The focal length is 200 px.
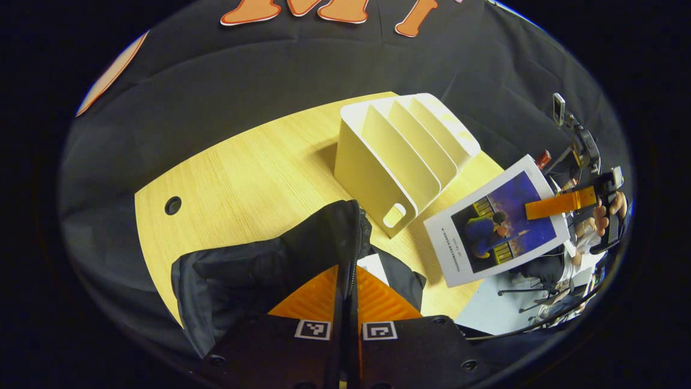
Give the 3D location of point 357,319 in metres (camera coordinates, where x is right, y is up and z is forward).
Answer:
(0.006, -0.070, 0.075)

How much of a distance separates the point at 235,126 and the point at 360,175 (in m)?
0.418

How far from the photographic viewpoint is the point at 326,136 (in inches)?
21.99

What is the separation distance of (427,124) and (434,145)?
11.1cm

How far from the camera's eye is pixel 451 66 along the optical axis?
2.400 feet

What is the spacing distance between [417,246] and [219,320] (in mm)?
439

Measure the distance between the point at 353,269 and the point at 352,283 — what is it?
13 mm

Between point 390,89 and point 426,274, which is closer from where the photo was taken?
point 426,274

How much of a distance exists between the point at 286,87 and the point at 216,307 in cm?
63.1

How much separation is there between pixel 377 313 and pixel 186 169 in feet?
2.007

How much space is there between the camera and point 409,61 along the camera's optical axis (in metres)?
0.591

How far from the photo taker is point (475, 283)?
35.7 cm

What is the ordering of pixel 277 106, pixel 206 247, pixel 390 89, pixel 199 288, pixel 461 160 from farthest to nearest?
1. pixel 390 89
2. pixel 277 106
3. pixel 461 160
4. pixel 206 247
5. pixel 199 288

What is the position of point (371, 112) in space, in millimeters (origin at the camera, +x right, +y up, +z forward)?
(55, 196, 370)

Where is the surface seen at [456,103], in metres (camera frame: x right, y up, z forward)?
(0.670, 0.622, 0.892)

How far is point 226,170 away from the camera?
1.435 ft

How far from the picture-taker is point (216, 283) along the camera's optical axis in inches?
9.81

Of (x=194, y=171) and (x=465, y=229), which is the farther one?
(x=194, y=171)

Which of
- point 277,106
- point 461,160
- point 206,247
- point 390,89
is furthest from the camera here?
point 390,89

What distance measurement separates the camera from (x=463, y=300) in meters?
0.329

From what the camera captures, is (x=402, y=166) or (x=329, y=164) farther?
(x=329, y=164)

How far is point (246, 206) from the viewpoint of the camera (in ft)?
1.282

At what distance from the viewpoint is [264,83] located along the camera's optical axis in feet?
1.308
